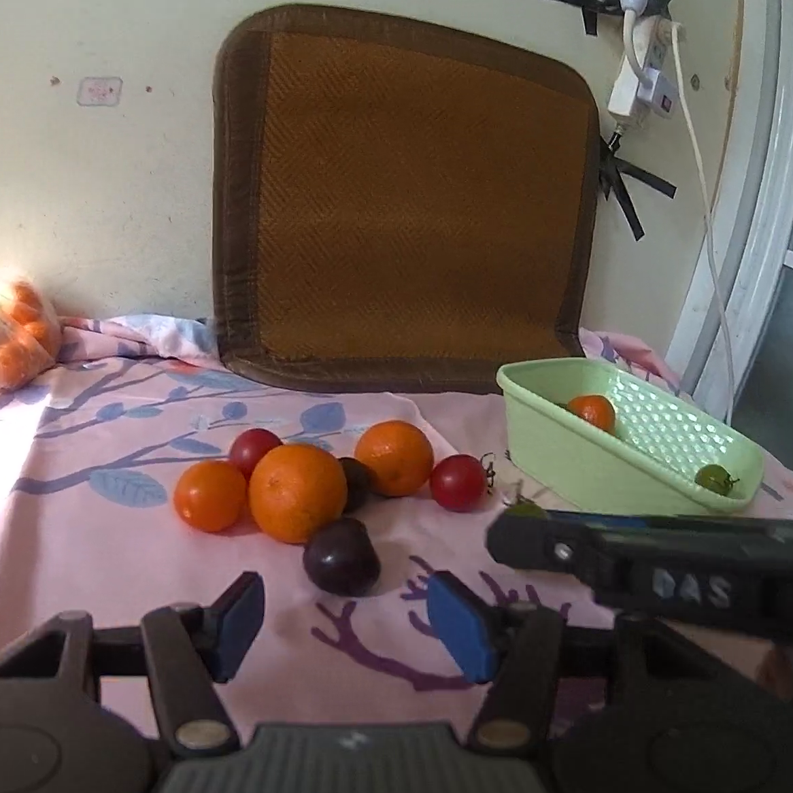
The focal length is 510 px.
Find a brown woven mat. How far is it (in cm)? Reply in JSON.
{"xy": [402, 200], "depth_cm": 38.8}
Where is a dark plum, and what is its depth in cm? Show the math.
Pixel: (341, 555)
Opposite edges: (325, 527), (356, 596)
Size in pixels = √((356 − 325)² + (596 − 527)²) = 76 px
Actual size ≈ 2.8 cm
Depth = focal length × actual size / size in pixels = 510 × 2.8 / 76 = 18.8 cm
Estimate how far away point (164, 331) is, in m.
0.363
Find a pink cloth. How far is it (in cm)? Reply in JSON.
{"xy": [1, 540], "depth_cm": 16.3}
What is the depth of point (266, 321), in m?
0.409
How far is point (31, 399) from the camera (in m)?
0.269
